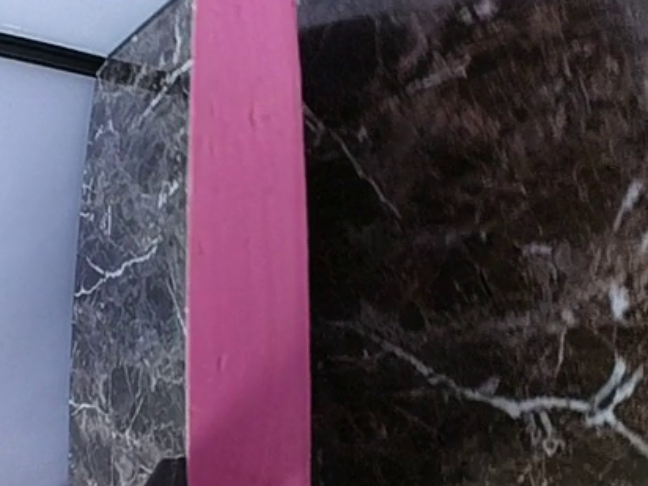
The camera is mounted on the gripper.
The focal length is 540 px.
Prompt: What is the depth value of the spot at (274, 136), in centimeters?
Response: 9.8cm or so.

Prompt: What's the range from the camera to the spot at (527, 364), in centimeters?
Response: Approximately 23.6cm.

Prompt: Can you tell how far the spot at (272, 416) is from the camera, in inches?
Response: The camera is 3.4in from the spot at (272, 416).

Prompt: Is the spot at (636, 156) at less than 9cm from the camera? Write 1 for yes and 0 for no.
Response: 0

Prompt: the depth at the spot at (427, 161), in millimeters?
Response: The spot at (427, 161) sits about 291mm away.

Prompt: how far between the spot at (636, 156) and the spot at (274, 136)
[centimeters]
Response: Roughly 18.1cm in a straight line.

